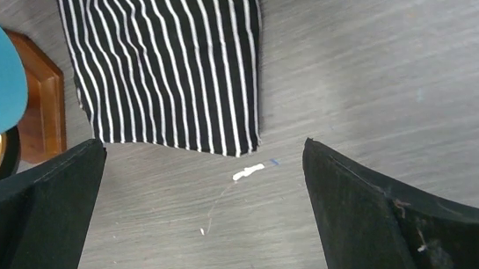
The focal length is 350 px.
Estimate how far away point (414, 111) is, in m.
0.229
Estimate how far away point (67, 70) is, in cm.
30.1
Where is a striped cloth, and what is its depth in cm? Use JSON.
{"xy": [160, 13], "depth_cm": 23.0}
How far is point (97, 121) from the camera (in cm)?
27.6
